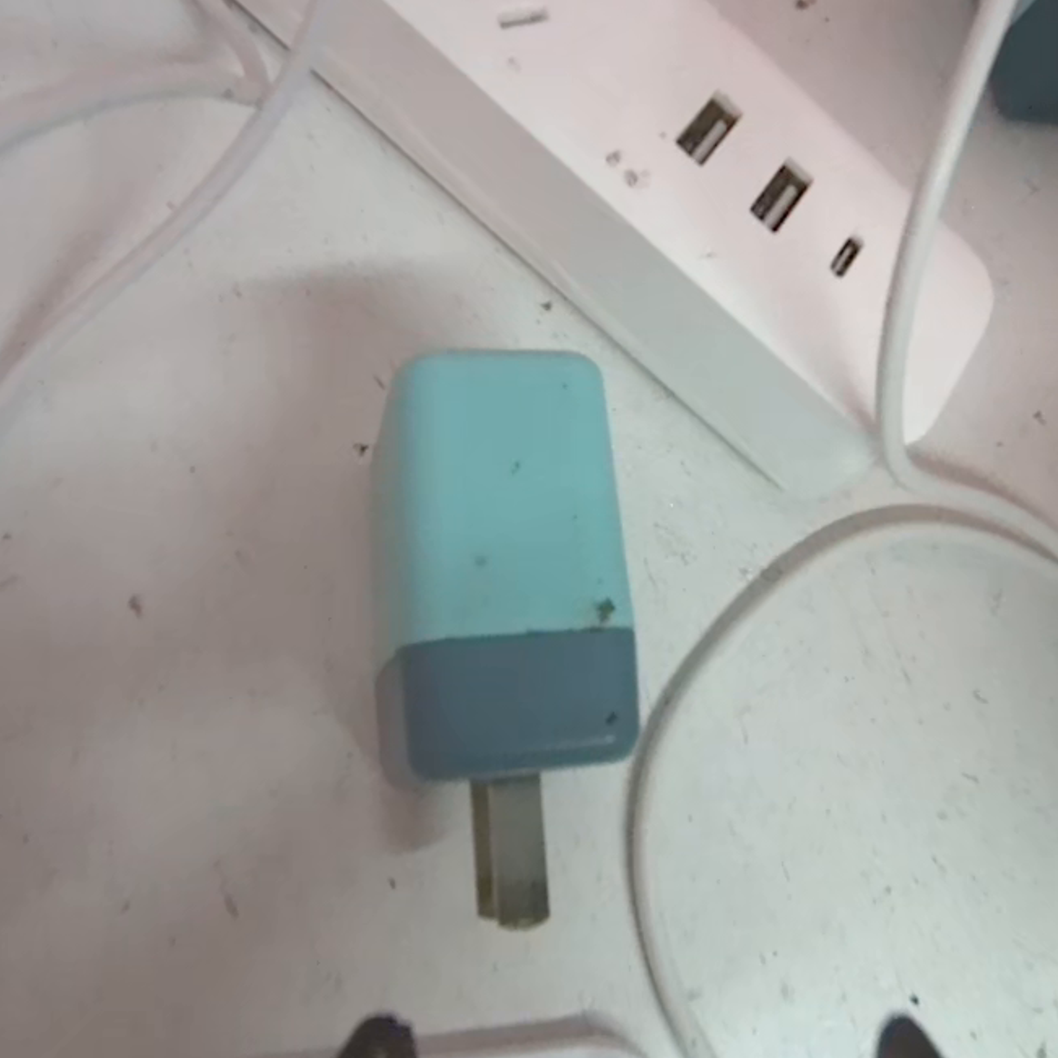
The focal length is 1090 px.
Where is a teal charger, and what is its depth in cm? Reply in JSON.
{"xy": [509, 691], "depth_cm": 11.8}
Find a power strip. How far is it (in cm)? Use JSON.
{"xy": [530, 47], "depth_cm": 15.5}
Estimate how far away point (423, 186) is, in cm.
17.3
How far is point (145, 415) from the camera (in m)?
0.152
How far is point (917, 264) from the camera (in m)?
0.153
